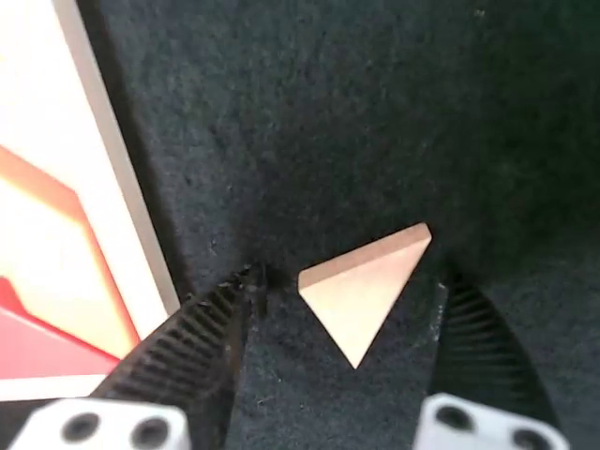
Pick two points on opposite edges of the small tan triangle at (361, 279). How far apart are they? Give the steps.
Actual size ≈ 2.1 cm
Edge pixels: (328, 260), (396, 299)
Size in pixels = sqrt((396 - 328)^2 + (299 - 260)^2) = 78 px
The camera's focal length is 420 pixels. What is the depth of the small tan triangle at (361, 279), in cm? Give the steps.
Distance from the camera = focal length * actual size / size in pixels = 420 * 2.1 / 78 = 11.3 cm
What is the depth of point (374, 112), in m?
0.091
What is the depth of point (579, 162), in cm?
9.5
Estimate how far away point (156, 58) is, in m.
0.087
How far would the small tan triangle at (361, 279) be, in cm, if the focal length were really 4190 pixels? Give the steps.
Distance from the camera = focal length * actual size / size in pixels = 4190 * 2.1 / 78 = 112.8 cm
